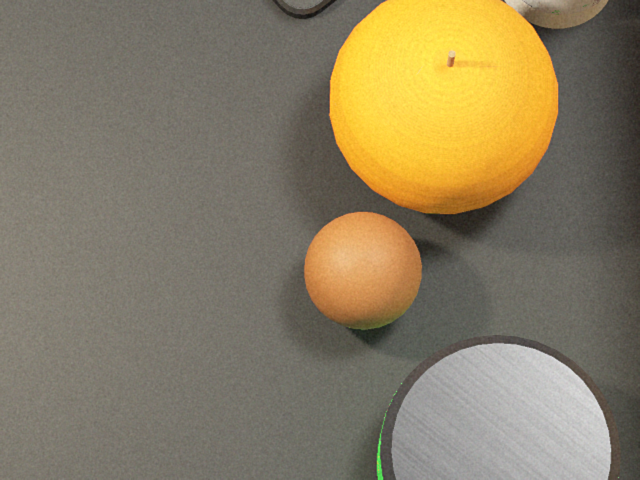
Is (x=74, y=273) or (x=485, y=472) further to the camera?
(x=74, y=273)

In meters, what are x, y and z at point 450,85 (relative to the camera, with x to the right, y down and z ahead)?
(0.045, -0.054, 0.828)

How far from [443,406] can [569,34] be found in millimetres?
166

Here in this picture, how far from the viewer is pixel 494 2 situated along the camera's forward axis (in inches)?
33.51

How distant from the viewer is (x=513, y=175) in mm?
847

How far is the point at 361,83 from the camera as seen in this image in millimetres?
839

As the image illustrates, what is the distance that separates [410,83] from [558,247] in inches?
4.03

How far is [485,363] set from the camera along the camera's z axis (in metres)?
0.843

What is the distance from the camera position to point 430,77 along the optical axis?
32.63 inches

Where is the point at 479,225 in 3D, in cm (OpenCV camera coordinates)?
(6.0, -0.5, 89.4)

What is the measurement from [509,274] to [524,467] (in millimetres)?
87

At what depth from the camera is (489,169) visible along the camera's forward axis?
838 mm

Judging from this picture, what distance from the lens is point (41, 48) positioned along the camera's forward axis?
91.1 centimetres

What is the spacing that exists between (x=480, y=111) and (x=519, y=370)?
3.67 inches

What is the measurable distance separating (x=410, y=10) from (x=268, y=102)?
87 millimetres

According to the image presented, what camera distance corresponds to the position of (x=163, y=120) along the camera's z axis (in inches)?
35.57

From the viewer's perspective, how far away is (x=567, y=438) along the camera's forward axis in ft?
2.744

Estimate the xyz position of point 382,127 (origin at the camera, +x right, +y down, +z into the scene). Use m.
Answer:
(0.022, -0.039, 0.835)

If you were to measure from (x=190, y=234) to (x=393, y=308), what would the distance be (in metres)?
0.088
